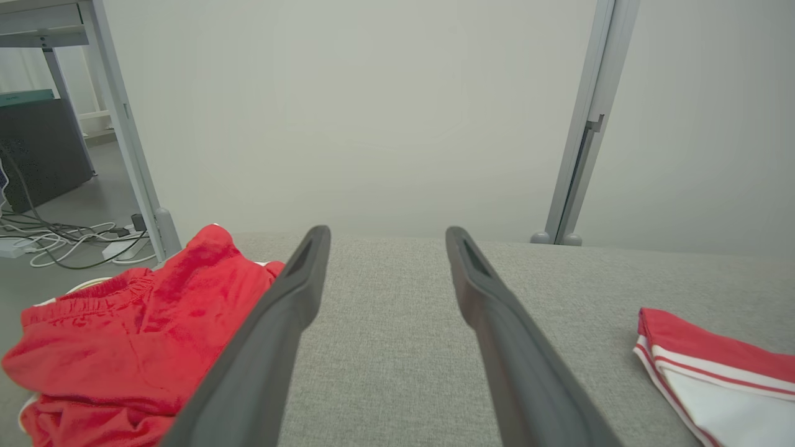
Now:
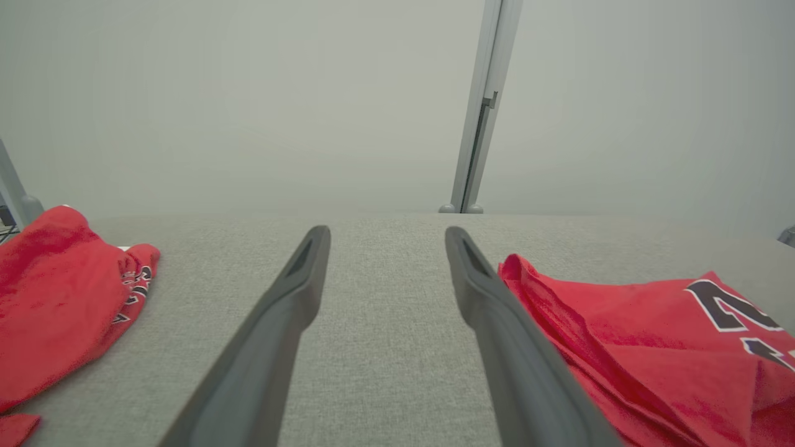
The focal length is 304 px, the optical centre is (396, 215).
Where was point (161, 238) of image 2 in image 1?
[286, 256]
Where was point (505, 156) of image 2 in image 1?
[610, 183]
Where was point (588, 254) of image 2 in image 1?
[736, 302]
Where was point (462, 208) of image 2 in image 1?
[557, 238]
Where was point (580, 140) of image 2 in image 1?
[702, 166]
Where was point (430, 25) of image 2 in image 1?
[532, 50]
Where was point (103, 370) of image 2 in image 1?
hidden
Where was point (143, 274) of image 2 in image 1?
hidden
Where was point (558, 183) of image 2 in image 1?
[673, 213]
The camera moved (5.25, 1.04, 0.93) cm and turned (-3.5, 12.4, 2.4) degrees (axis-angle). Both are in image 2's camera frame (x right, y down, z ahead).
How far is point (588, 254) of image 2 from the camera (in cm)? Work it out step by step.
Match in image 1: (736, 302)
Lens distortion: too large to triangulate
Estimated depth ≈ 35.2 cm
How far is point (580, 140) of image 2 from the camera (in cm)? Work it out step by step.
Match in image 1: (702, 166)
Lens distortion: too large to triangulate
Estimated depth ≈ 70.2 cm
